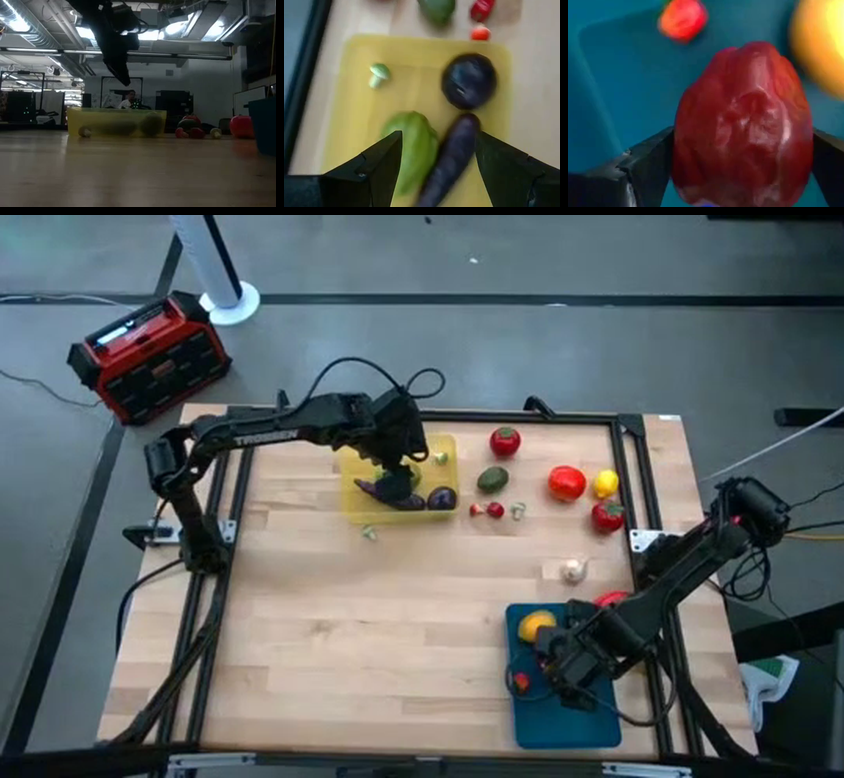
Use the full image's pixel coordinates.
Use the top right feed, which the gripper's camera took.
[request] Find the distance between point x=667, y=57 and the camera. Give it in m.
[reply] 0.168 m
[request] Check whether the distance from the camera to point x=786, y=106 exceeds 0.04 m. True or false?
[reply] true
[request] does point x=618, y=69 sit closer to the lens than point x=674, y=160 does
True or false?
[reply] false
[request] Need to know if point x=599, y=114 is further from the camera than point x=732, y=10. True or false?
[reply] true
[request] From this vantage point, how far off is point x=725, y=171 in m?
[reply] 0.072 m
